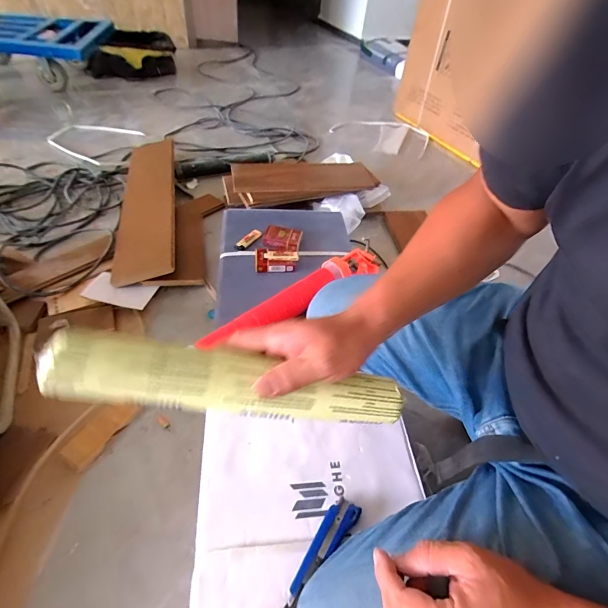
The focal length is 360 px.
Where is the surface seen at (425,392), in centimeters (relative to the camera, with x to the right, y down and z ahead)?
(17.9, 13.1, 52.5)

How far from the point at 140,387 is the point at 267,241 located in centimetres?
60.4

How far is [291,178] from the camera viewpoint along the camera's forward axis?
1145 mm

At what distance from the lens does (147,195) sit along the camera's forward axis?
1267 mm

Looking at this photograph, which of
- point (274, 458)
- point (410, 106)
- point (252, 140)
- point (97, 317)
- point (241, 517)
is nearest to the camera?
point (241, 517)

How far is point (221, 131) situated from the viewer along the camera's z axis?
1.66m

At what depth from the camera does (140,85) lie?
6.748 ft

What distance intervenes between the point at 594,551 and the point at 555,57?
205.3cm

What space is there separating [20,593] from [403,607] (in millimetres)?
573

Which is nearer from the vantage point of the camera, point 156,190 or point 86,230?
point 86,230

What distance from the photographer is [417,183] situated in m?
1.58

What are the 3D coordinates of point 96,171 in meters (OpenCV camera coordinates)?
(-0.767, -0.492, 1.315)

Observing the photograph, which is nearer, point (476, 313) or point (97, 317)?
point (476, 313)

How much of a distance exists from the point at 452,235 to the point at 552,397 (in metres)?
0.18

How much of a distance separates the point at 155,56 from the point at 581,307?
2726mm

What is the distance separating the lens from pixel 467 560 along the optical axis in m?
0.27

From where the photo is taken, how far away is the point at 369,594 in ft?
1.04

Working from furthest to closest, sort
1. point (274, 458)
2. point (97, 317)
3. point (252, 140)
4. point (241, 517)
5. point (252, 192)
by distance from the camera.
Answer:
point (252, 140)
point (252, 192)
point (97, 317)
point (274, 458)
point (241, 517)

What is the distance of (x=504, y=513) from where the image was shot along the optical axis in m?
0.34

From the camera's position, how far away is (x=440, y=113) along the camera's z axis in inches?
69.07

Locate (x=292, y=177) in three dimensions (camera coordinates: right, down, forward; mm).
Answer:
(-37, -411, 1150)

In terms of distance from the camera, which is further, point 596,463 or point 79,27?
point 79,27

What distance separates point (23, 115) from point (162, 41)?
958 millimetres
